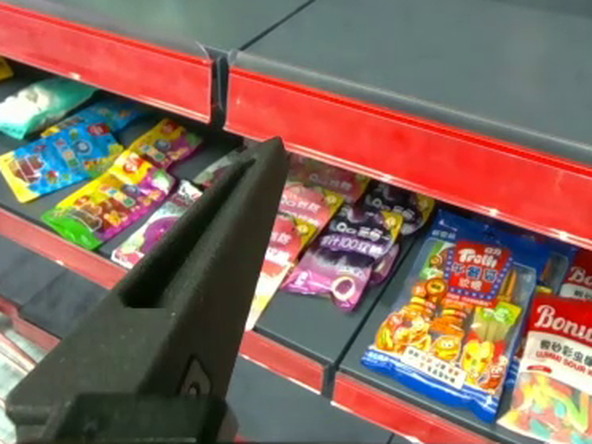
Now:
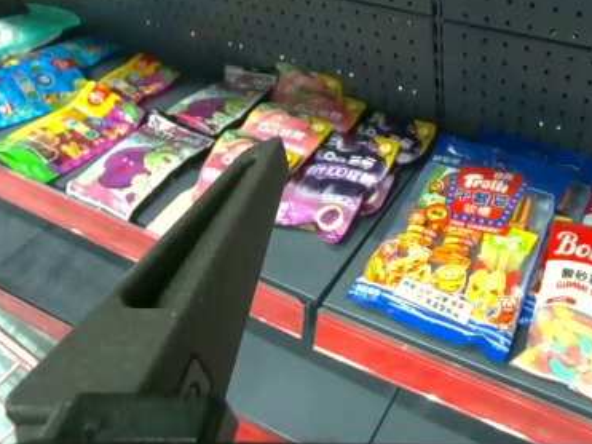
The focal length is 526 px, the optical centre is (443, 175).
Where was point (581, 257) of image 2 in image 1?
[557, 330]
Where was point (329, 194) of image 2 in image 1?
[342, 265]
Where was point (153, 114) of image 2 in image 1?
[183, 183]
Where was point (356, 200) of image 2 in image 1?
[366, 271]
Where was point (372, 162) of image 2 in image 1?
[379, 234]
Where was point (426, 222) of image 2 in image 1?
[427, 295]
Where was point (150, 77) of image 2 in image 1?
[176, 142]
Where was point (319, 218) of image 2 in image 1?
[335, 288]
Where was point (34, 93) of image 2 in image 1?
[74, 160]
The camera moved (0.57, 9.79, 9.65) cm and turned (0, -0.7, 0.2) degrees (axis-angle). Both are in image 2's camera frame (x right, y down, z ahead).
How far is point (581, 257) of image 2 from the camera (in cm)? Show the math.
In image 1: (557, 330)
Lens distortion: small
Corrected for the turn = (557, 330) rotated by (0, 0.7, -0.2) degrees = (564, 330)
Disparity in y = 330 - 257 = 73 px
Pixels from centre = 330 - 175 = 155 px
Depth = (focal length × move down - pixels from centre × move ahead) / disparity = (526 × 9.79 - 155 × 9.65) / 73 = (5149.54 - 1495.75) / 73 = 3653.79 / 73 = 50.1 cm
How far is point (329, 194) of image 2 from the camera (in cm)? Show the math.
In image 1: (342, 265)
Lens distortion: small
Corrected for the turn = (342, 265) rotated by (0, 0.7, -0.2) degrees = (349, 265)
Disparity in y = 265 - 194 = 71 px
Pixels from centre = 265 - 175 = 90 px
Depth = (focal length × move down - pixels from centre × move ahead) / disparity = (526 × 9.79 - 90 × 9.65) / 71 = (5149.54 - 868.5) / 71 = 4281.04 / 71 = 60.3 cm
